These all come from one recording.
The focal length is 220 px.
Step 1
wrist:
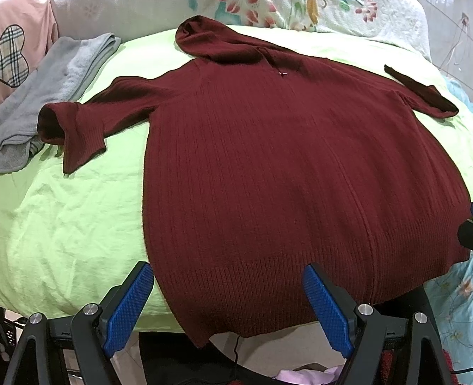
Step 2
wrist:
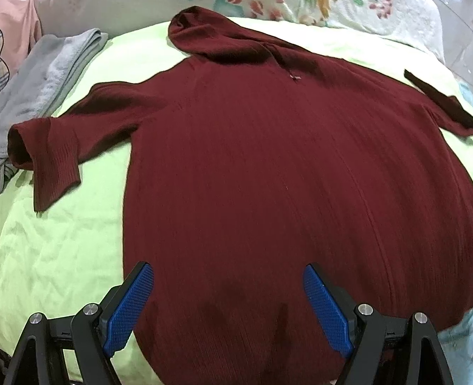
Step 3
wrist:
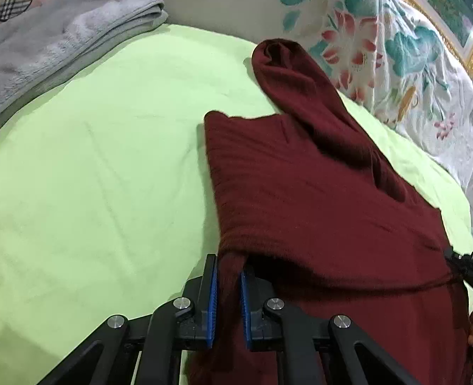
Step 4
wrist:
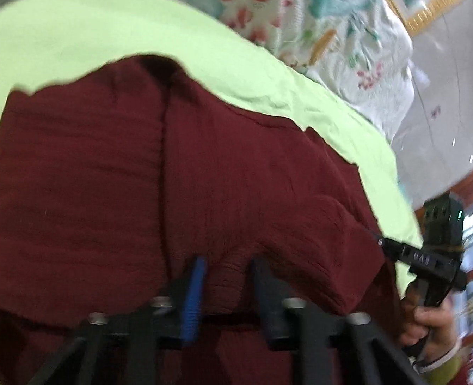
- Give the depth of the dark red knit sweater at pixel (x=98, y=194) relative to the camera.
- The distance from the camera to the dark red knit sweater at pixel (x=98, y=194) is 10.1cm.
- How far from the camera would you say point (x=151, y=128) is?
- From the lens, point (x=151, y=128) is about 14.6cm away.
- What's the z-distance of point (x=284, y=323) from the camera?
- Relative to the camera, point (x=284, y=323) sits at a depth of 6.7cm.
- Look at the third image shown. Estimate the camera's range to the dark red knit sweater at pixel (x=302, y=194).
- Along the camera's viewing axis, the dark red knit sweater at pixel (x=302, y=194) is 16.5cm out.
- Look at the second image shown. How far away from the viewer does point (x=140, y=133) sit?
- The range from the camera to point (x=140, y=133) is 22.9cm.
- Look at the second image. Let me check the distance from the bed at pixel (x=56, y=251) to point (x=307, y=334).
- Taking depth into account, the bed at pixel (x=56, y=251) and point (x=307, y=334) are 24.8cm apart.
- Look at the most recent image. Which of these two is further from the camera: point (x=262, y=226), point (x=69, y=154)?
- Of the two, point (x=262, y=226) and point (x=69, y=154), the farther is point (x=262, y=226).
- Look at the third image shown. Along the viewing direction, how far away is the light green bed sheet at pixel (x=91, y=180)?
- From the lens, the light green bed sheet at pixel (x=91, y=180) is about 11.6cm away.
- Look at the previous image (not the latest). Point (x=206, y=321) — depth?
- The range from the camera to point (x=206, y=321) is 6.7cm.
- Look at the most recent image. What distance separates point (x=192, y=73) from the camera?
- Along the camera's viewing axis, point (x=192, y=73) is 22.1cm out.
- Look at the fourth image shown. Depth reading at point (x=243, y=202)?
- Along the camera's viewing axis, point (x=243, y=202) is 15.1cm out.
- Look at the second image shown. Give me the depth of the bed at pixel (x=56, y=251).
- Measured from the camera, the bed at pixel (x=56, y=251) is 16.5cm away.
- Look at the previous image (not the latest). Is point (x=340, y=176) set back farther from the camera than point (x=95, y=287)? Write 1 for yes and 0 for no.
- 1
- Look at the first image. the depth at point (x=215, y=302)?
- In camera coordinates, point (x=215, y=302) has a depth of 13.5cm.
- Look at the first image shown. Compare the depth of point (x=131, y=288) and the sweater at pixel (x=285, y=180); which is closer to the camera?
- When point (x=131, y=288) and the sweater at pixel (x=285, y=180) are compared by distance to the camera, the closer is point (x=131, y=288).
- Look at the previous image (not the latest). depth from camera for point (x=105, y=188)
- The camera is separated from point (x=105, y=188) by 11.7cm.
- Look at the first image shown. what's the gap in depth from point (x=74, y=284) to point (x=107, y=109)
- The camera's distance to point (x=107, y=109) is greater than its distance to point (x=74, y=284) by 17.5cm.
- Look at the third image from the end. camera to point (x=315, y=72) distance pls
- In camera coordinates, point (x=315, y=72) has a depth of 27.9cm.
